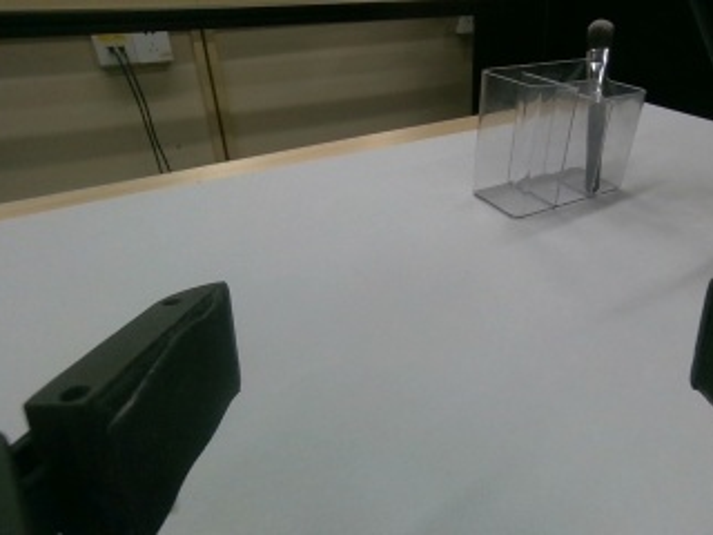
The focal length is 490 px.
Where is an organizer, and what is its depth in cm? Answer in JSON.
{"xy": [555, 134], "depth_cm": 35.1}
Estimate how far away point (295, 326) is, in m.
0.265
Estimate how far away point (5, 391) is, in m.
0.221
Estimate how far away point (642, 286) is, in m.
0.305
